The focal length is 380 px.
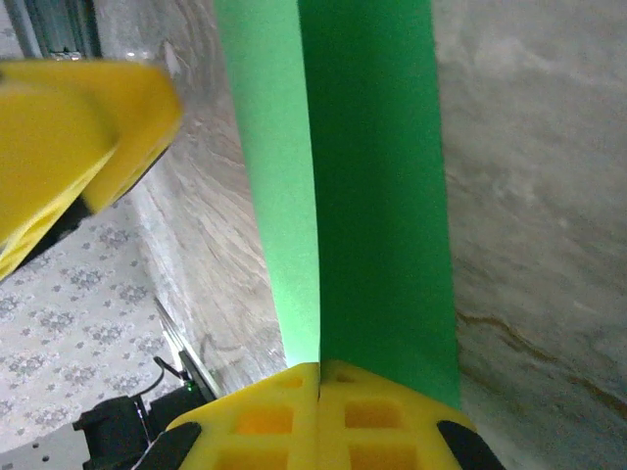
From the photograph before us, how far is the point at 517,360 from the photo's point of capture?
74 millimetres

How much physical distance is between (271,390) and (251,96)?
10.1 cm

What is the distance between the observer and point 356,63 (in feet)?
0.274

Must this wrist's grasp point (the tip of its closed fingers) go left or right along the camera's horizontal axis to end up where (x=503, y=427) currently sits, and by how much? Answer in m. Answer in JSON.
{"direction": "right", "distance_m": 0.040}

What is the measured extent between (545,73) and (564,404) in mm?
57

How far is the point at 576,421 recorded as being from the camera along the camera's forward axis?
67mm

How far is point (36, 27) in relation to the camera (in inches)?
12.75

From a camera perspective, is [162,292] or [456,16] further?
[162,292]

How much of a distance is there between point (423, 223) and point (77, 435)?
47.8 cm

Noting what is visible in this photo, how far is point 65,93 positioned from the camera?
3.25 inches

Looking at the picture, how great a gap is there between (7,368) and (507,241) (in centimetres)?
82.3

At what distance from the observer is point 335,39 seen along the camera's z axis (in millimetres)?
86

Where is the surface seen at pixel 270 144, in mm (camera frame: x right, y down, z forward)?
(-15, -32, 133)

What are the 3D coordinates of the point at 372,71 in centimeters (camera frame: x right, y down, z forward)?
(1.2, -3.5, 8.1)

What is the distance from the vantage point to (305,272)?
14.0cm

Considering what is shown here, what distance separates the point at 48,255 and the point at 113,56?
456 millimetres

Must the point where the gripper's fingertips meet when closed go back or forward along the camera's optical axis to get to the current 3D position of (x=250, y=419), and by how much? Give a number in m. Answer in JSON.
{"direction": "back", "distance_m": 0.022}

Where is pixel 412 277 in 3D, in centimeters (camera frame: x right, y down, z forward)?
(2.3, 1.0, 9.0)

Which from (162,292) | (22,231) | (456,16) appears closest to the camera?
(456,16)

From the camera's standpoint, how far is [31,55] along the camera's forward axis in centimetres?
34.5

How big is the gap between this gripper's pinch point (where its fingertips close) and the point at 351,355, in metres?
0.018

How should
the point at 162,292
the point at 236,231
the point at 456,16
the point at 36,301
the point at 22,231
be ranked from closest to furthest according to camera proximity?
1. the point at 456,16
2. the point at 22,231
3. the point at 236,231
4. the point at 162,292
5. the point at 36,301

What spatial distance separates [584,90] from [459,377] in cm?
6.5

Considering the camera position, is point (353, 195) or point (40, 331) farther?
point (40, 331)

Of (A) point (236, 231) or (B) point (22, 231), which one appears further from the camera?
(A) point (236, 231)

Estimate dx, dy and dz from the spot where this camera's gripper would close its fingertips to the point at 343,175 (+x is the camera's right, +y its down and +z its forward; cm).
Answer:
(0.6, -5.0, 0.3)

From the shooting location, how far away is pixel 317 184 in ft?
0.339
